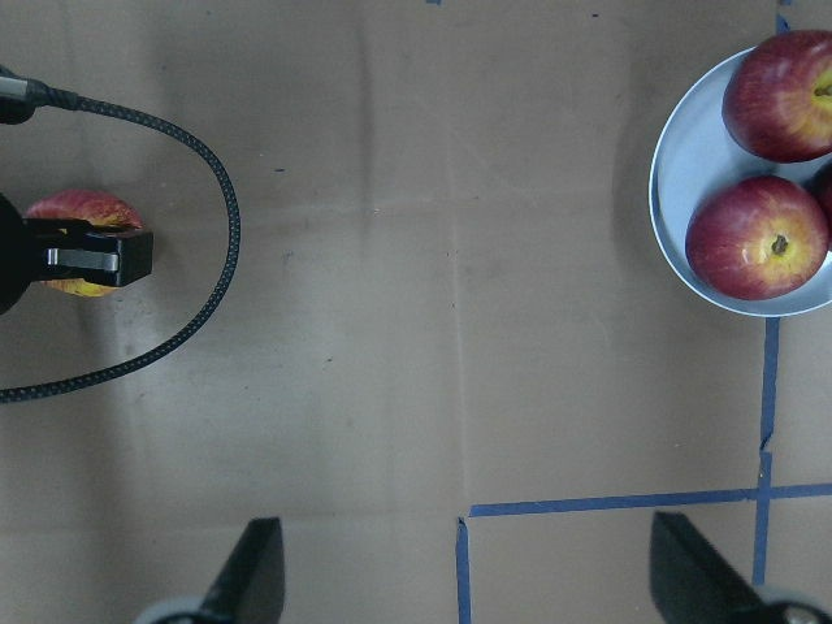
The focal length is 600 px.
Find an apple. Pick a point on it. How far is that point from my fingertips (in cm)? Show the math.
Where the fingertips would meet: pixel (463, 531), depth ≈ 16.0 cm
Apple: pixel (758, 234), depth ≈ 36.4 cm
Ahead = object depth − fingertip depth = 36.4 − 16.0 = 20.4 cm
Right of the fingertips ≈ 19.4 cm
Down from the fingertips ≈ -10.6 cm
Total distance = √(ahead² + right² + down²) = √(20.4² + 19.4² + (-10.6)²) = 30.1 cm
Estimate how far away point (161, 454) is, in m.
0.463
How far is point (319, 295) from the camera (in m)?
0.442
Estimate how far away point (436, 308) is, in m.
0.444
